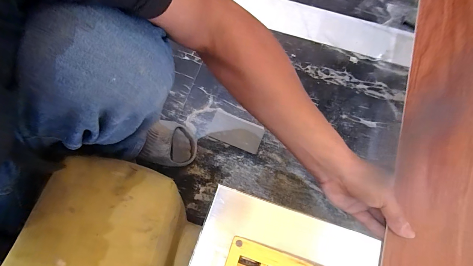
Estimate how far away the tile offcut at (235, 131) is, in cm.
65.8
